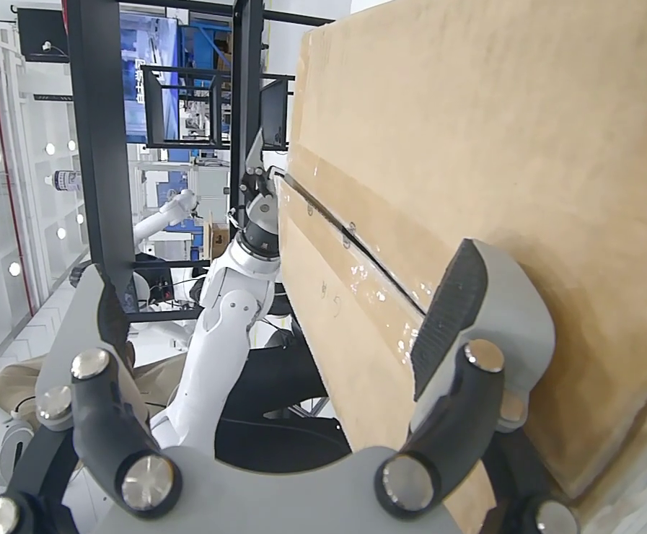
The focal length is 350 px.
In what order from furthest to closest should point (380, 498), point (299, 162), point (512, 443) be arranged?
1. point (299, 162)
2. point (512, 443)
3. point (380, 498)

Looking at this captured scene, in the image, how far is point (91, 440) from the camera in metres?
0.063

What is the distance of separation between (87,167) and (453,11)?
72.4cm

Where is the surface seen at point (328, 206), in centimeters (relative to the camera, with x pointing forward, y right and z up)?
(21.5, 0.2, 3.5)

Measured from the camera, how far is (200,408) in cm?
50.6

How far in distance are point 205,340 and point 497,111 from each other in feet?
1.527

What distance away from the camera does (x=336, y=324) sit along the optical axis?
0.720ft

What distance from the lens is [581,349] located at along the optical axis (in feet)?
0.266

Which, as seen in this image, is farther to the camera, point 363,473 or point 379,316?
point 379,316

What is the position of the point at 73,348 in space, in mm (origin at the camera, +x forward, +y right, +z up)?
(80, -60, -20)

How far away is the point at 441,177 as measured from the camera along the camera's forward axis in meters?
0.119

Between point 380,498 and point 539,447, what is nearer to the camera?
point 380,498

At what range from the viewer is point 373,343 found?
17.8 cm

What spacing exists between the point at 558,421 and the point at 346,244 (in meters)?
0.125

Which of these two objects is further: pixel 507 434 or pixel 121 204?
pixel 121 204

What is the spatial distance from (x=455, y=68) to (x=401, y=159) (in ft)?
0.133

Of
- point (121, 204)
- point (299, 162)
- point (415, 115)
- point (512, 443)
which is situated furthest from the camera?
point (121, 204)

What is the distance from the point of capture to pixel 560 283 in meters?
0.084

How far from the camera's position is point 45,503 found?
6.4 centimetres

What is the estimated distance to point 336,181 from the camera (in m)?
0.201

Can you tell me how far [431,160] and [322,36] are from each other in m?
0.138

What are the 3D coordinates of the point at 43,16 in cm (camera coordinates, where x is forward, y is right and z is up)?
(238.9, -232.5, 205.2)
